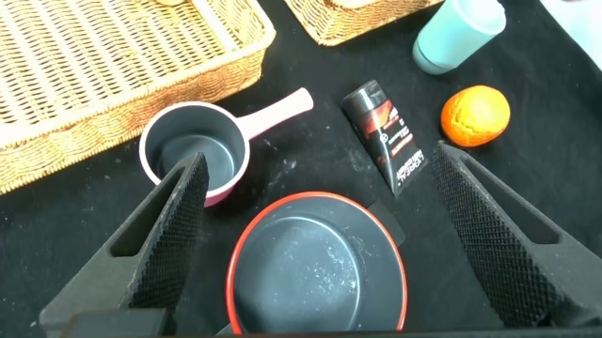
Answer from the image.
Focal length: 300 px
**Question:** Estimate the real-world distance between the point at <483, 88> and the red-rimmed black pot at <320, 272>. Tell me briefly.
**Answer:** Somewhere around 29.6 centimetres.

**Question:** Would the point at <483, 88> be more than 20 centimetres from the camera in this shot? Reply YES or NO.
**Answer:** YES

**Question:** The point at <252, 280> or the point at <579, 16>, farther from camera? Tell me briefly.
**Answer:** Probably the point at <579, 16>.

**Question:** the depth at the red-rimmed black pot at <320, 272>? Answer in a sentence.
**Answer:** The red-rimmed black pot at <320, 272> sits about 29.9 centimetres away.

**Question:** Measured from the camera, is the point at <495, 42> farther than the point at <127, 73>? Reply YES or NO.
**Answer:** YES

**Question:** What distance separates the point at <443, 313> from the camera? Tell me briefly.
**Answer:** Close to 31.9 centimetres.

